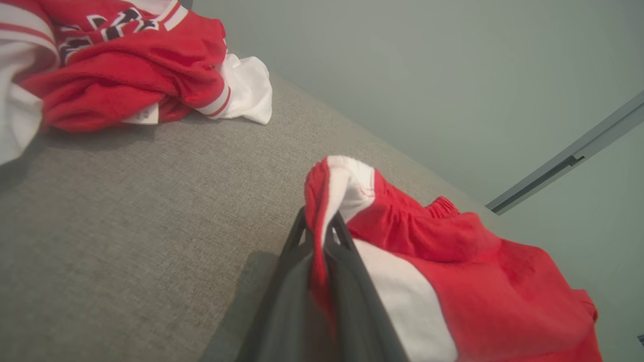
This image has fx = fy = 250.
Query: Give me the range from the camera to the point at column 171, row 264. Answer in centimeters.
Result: Approximately 12.7 cm.
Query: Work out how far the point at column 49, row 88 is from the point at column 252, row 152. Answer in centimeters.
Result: I'd say 12.0 cm.
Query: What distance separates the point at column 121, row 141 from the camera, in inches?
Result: 6.3 in, roughly.
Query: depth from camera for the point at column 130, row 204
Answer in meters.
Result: I'd estimate 0.137 m.
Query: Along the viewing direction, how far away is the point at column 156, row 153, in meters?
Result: It's about 0.166 m away.
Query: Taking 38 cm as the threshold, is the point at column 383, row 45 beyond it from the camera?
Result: yes
